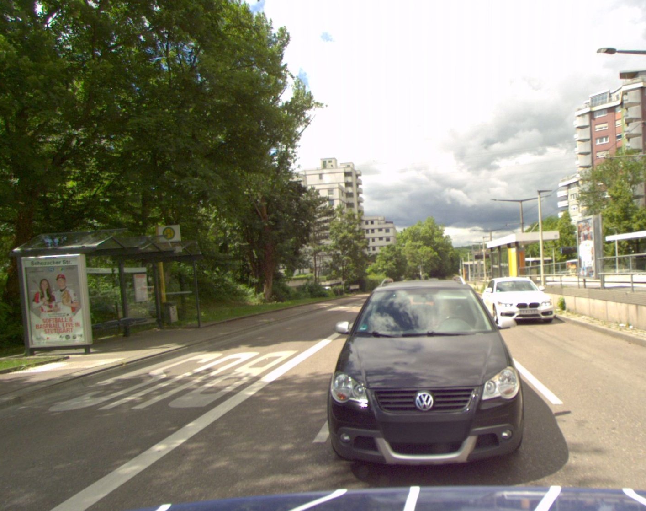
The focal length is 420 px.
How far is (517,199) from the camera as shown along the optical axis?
42.6 metres

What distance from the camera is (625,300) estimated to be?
8.63m

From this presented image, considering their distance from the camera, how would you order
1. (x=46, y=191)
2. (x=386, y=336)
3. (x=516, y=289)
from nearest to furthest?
(x=386, y=336) → (x=516, y=289) → (x=46, y=191)

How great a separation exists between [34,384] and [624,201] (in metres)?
55.5

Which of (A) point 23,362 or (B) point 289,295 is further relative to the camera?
(B) point 289,295

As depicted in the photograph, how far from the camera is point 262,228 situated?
2797cm

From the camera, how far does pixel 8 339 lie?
13.3 meters

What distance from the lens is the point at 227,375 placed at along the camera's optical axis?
811cm

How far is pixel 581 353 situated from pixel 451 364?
5.79 metres

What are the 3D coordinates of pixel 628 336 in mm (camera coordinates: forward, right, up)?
(7893, 6771, -1784)

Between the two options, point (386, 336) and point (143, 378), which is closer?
point (386, 336)

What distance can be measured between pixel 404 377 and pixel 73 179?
58.5 ft

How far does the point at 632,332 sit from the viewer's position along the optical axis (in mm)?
8201

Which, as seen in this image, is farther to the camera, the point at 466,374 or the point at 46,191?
the point at 46,191

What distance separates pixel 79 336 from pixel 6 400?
3.33m

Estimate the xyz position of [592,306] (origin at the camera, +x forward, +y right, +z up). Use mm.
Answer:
(10629, 7835, -1454)

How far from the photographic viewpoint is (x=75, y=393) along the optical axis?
7.50 m

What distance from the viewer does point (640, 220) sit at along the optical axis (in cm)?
4292

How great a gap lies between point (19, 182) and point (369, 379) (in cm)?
1257

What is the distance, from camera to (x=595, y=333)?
9081mm

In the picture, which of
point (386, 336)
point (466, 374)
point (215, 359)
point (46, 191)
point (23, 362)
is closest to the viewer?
point (466, 374)

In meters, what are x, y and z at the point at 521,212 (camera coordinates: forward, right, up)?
(41.92, 21.73, 4.80)

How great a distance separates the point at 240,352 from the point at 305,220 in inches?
784
